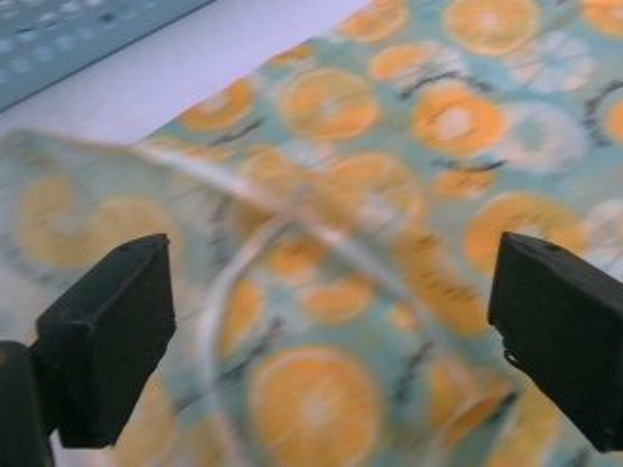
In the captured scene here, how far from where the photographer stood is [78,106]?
25.8 cm

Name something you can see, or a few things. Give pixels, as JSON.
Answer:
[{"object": "bag", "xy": [178, 271]}]

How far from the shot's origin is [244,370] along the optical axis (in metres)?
0.173

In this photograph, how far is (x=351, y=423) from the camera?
16.0 cm

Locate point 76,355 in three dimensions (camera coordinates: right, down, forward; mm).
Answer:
(-37, 19, 64)

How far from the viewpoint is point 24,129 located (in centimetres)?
25.3

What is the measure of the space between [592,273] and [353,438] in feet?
0.364

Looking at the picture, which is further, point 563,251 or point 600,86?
point 600,86

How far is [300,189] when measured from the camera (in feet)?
0.682

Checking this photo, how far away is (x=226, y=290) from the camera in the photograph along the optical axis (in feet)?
0.622

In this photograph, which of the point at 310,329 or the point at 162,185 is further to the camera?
the point at 162,185

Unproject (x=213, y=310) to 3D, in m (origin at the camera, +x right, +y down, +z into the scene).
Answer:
(-0.044, 0.034, 0.186)

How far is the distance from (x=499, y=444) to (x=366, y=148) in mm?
140

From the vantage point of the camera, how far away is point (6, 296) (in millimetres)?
202

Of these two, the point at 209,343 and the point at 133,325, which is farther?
the point at 209,343

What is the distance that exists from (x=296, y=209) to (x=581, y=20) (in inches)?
7.52

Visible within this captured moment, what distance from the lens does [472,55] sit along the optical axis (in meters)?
0.238

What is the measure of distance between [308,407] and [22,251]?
16.8 centimetres
